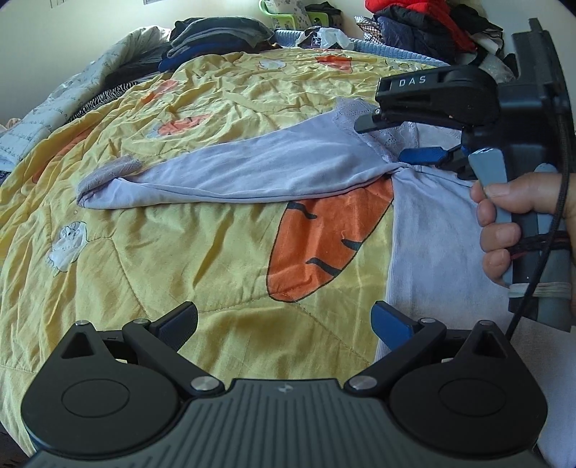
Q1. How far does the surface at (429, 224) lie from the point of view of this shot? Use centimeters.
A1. 20 cm

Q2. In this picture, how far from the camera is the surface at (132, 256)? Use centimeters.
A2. 19 cm

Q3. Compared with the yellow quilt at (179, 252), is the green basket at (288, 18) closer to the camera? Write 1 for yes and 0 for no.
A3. 0

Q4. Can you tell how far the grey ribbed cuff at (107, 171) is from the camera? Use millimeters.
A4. 241 mm

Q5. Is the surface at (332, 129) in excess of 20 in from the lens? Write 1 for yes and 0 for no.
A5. 0

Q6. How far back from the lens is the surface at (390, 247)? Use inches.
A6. 7 in

